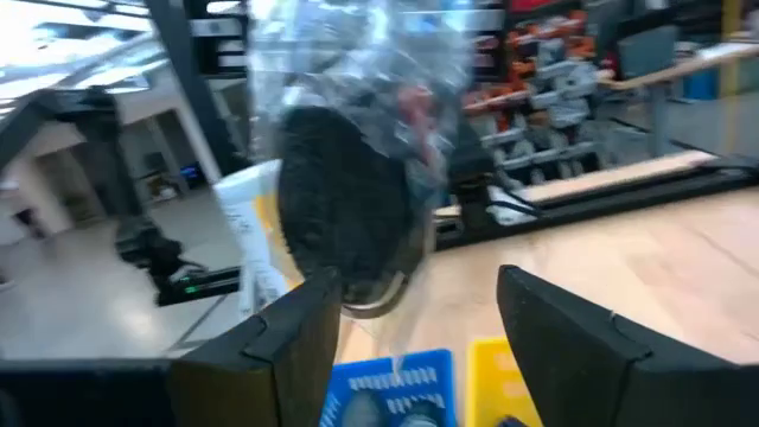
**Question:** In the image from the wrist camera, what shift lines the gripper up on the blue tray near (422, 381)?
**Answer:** 0.023 metres to the right / 0.184 metres down

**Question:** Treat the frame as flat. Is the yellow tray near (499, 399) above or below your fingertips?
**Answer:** below

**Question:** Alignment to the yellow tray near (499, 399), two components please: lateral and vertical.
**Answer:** 0.083 metres to the right / 0.187 metres down

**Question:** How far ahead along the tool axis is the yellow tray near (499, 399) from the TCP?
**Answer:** 0.138 metres

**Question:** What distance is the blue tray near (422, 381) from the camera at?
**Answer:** 0.318 metres

